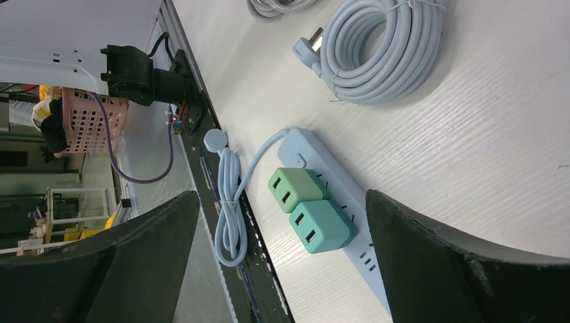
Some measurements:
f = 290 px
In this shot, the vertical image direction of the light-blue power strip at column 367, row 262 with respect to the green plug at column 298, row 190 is down.
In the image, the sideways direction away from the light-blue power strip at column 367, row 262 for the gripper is left.
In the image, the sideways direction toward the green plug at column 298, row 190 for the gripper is right.
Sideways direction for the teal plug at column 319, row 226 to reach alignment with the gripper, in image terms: left.
